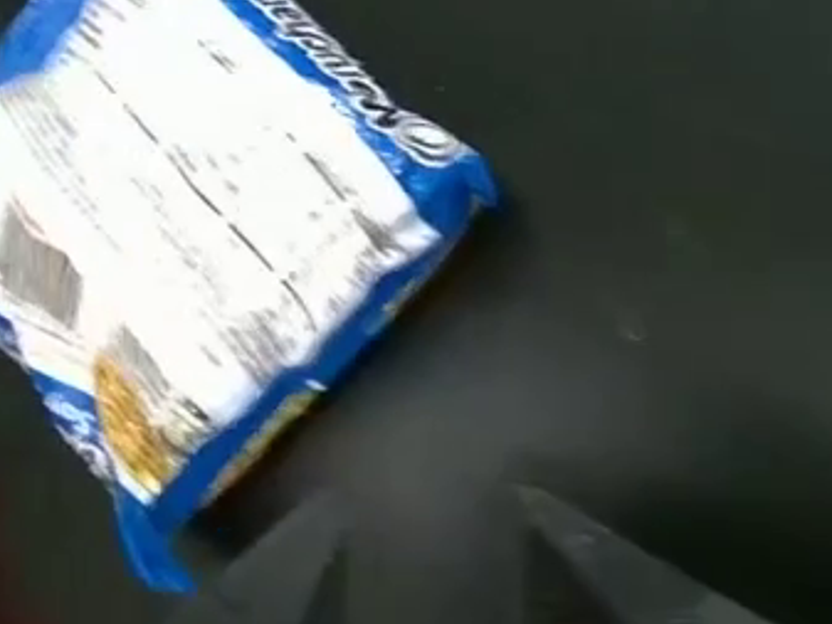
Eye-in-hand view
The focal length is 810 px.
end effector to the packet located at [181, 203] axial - 8 cm
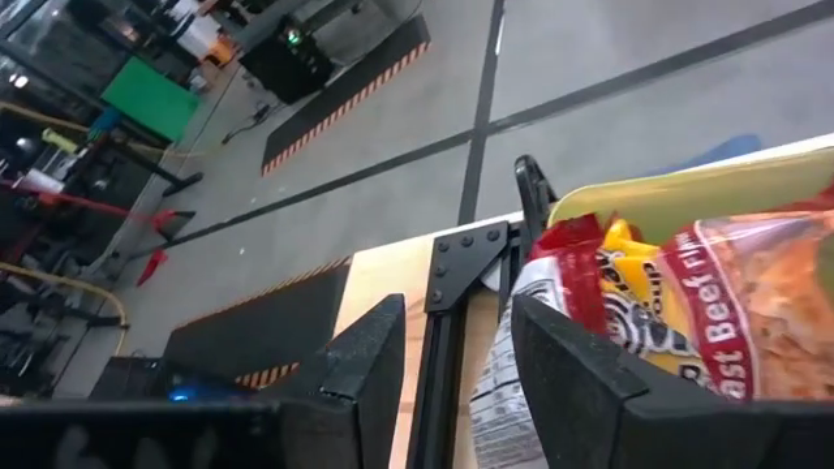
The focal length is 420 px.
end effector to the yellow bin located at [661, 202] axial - 9 cm
